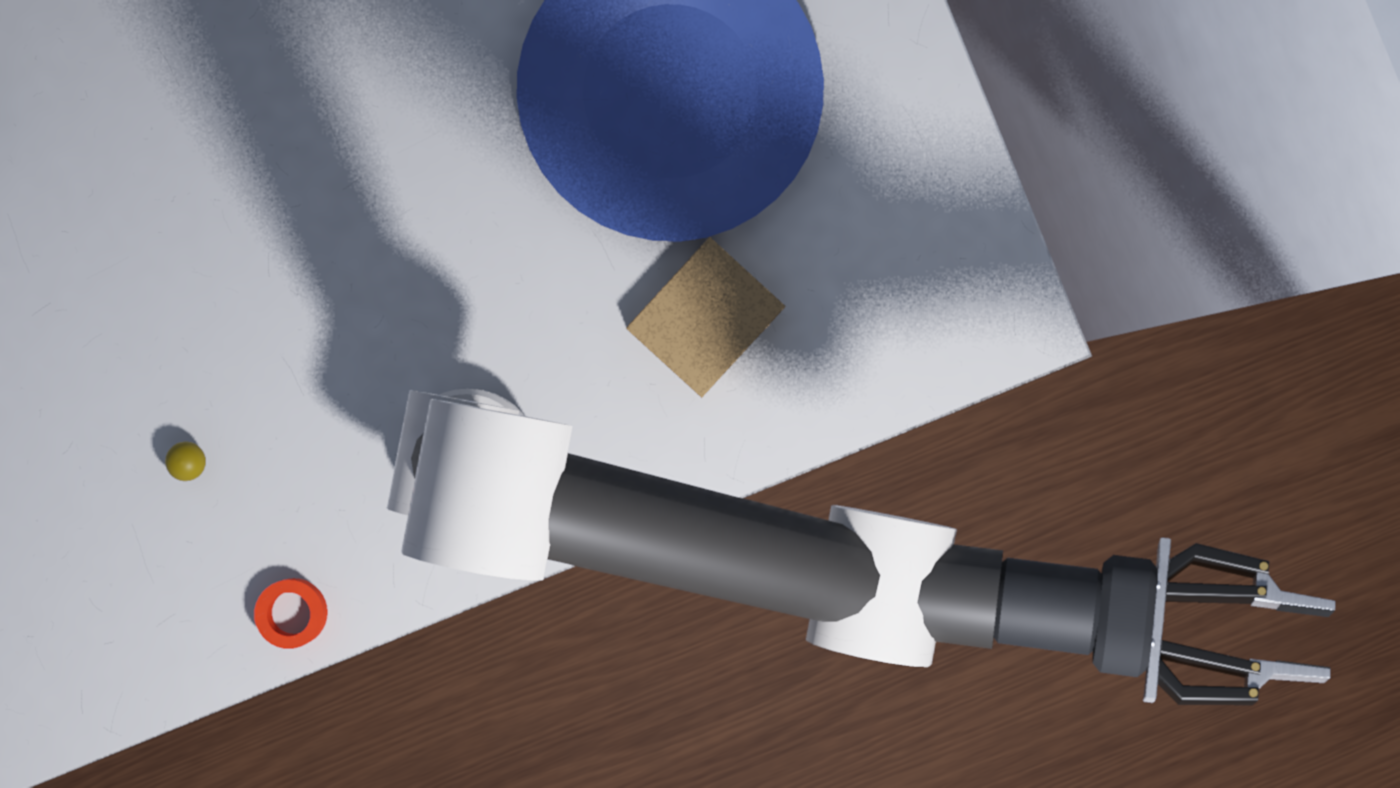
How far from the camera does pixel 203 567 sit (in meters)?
1.490

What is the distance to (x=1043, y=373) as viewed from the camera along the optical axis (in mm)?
1494

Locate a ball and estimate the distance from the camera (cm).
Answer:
(185, 461), 146.2 cm

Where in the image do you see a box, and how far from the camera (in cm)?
(705, 317), 146.6 cm

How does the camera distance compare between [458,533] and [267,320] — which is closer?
[458,533]

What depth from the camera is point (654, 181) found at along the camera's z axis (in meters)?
1.490

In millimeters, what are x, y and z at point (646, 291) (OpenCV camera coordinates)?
(-40, -76, 1494)

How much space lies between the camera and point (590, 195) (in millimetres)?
1481

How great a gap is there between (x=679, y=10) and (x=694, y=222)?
16.0 centimetres

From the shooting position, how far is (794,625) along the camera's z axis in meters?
2.427

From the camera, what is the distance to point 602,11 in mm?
1489

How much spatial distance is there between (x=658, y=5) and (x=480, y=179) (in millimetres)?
186

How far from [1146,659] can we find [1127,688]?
1.307 m

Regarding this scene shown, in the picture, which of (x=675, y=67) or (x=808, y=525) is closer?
(x=808, y=525)

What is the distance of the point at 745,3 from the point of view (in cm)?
148.7

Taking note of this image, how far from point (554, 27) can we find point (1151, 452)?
1203mm

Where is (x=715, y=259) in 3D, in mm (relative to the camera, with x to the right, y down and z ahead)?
(11, -98, 1467)

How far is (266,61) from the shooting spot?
149.7 cm

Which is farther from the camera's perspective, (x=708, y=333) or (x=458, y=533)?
(x=708, y=333)
